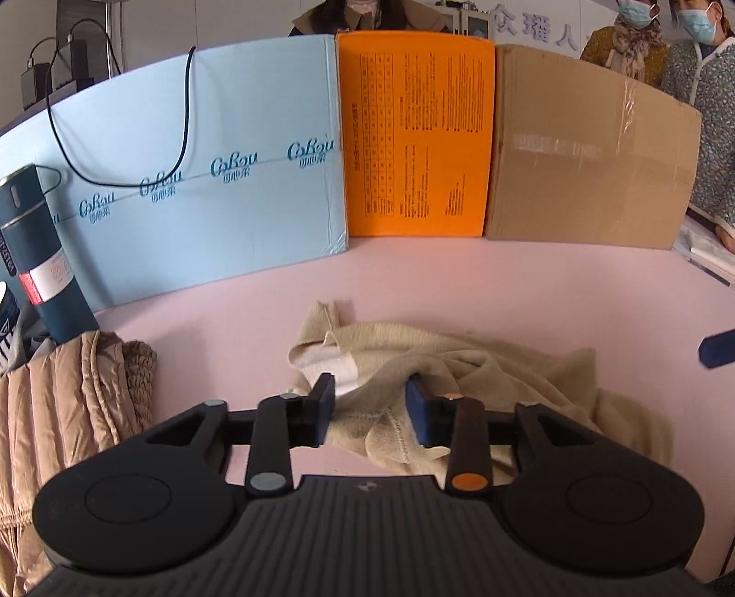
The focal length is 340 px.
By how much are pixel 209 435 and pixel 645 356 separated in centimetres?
39.2

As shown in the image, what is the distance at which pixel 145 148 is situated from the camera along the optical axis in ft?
0.94

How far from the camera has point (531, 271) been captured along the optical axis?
0.41m

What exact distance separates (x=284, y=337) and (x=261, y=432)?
0.829 ft

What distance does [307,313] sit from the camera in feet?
1.17

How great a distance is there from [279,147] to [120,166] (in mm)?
184

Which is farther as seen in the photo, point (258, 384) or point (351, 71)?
point (351, 71)

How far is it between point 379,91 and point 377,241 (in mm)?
207

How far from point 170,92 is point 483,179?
40.2 centimetres

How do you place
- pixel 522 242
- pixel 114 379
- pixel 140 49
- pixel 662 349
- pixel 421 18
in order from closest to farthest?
pixel 114 379
pixel 662 349
pixel 522 242
pixel 421 18
pixel 140 49

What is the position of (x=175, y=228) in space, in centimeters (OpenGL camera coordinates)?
(-22.5, 8.4, -35.1)

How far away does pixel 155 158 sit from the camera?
298 mm

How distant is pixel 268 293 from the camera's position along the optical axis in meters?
0.39

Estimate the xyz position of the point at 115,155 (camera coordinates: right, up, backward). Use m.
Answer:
(-0.274, 0.157, -0.275)

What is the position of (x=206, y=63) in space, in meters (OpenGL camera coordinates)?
(-0.167, 0.244, -0.262)

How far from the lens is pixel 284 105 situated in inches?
12.58

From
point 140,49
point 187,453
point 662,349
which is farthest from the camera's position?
point 140,49

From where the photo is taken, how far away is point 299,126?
339 millimetres

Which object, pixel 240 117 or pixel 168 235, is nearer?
pixel 240 117

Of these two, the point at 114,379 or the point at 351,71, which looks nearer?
the point at 114,379

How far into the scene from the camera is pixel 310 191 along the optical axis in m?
0.39

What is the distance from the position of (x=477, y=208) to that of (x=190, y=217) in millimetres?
376

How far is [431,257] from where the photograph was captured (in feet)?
1.45
